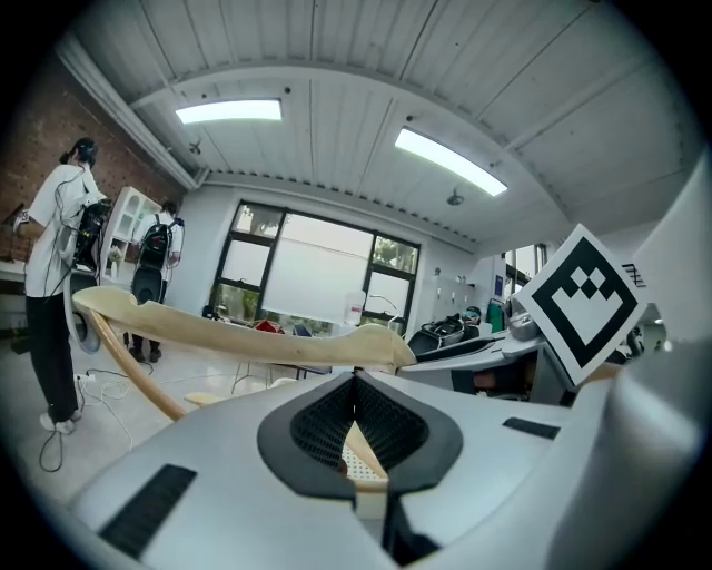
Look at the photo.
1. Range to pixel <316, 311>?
2851 mm
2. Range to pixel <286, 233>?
2829 mm
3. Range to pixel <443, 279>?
2498 mm
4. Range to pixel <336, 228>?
2999 mm
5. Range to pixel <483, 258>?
3254 mm
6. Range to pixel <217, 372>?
1607 mm
